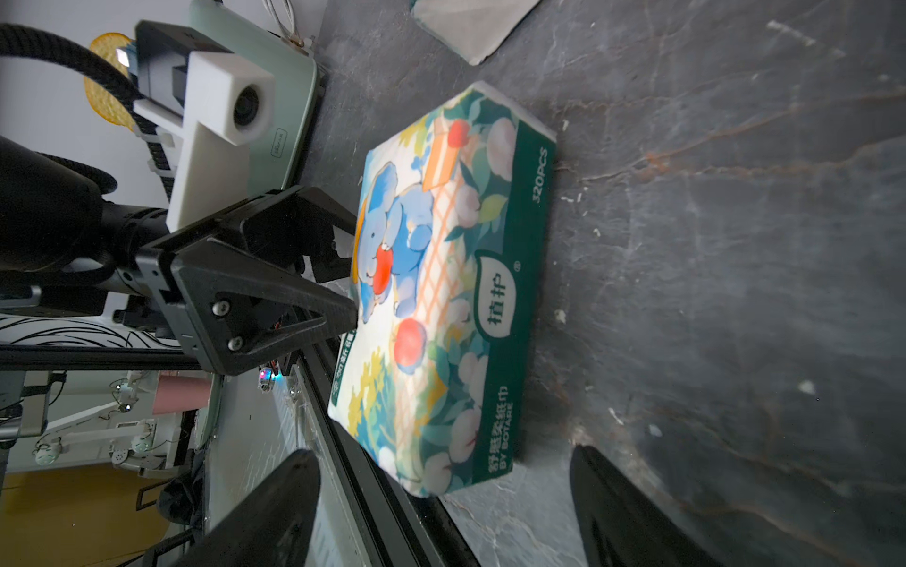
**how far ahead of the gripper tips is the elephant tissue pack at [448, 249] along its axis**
0.043m

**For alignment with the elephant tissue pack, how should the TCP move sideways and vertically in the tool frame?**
Right: 0.001m and up: 0.047m

